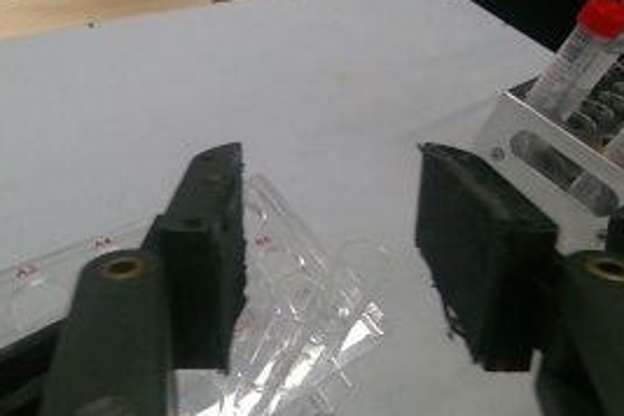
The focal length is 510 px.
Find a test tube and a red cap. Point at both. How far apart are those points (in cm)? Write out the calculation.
Test tube: pixel (580, 64), depth ≈ 26.3 cm
Red cap: pixel (606, 17), depth ≈ 24.1 cm
Offset across the image ≈ 1.8 cm
Depth offset = 26.3 - 24.1 = 2.2 cm
Distance = sqrt(offset across the image^2 + depth offset^2) = sqrt(1.8^2 + 2.2^2) = 2.8 cm
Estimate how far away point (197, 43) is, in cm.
39.5
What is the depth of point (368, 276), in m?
0.269
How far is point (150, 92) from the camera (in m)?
0.343
